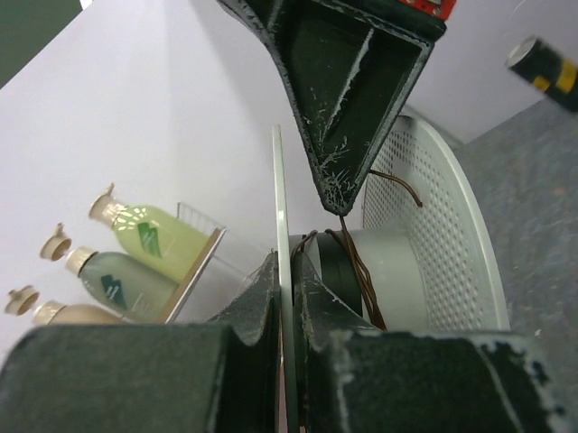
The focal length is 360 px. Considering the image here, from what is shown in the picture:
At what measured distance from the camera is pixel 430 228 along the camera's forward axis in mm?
155

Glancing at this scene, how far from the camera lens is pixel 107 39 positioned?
790mm

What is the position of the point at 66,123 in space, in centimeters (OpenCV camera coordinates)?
(-47.1, -19.4, 72.2)

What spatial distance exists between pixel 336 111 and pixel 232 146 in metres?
0.681

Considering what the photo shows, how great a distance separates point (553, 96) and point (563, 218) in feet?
0.734

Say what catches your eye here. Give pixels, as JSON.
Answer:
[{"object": "cables", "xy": [358, 270]}]

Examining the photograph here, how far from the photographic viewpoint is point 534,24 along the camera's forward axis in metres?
0.644

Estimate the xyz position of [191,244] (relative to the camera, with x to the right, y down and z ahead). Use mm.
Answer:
(-162, 43, 553)

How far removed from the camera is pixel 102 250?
68.0 cm

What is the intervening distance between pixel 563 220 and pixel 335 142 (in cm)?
50.0

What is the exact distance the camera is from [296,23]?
14.6 centimetres

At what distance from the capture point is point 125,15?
0.817 meters

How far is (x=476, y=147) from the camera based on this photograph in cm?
84.3

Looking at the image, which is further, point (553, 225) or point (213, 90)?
point (213, 90)

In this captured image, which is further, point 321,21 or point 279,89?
point 279,89

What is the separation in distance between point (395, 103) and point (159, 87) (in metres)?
0.775

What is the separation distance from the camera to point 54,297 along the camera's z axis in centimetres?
63.8

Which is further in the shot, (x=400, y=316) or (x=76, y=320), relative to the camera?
(x=76, y=320)
